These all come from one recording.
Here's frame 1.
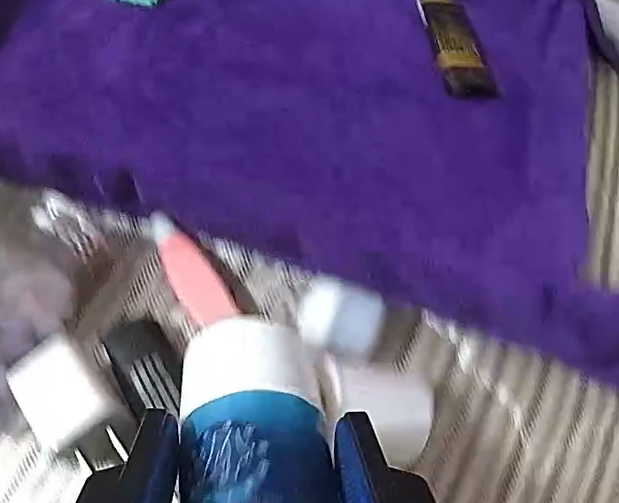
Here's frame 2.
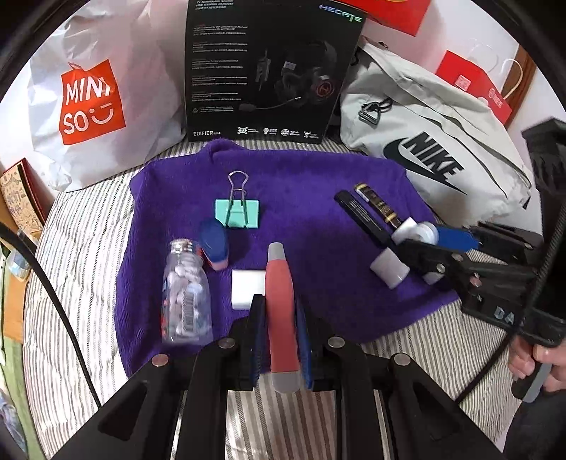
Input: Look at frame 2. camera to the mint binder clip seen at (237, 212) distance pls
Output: approximately 20.1 cm
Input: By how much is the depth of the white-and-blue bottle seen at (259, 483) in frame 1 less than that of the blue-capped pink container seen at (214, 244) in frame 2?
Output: 6.5 cm
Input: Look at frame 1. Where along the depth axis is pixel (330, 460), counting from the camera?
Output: approximately 10.3 cm
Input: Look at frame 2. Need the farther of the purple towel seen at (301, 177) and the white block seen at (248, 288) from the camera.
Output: the purple towel
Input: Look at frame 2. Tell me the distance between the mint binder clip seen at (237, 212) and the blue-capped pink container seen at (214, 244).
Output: approximately 5.4 cm
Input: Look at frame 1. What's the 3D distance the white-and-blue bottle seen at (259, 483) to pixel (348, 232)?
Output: approximately 8.3 cm
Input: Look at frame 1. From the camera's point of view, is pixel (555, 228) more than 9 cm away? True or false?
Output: true
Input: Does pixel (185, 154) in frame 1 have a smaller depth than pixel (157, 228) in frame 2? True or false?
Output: false
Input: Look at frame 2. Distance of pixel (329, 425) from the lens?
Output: approximately 13.1 cm
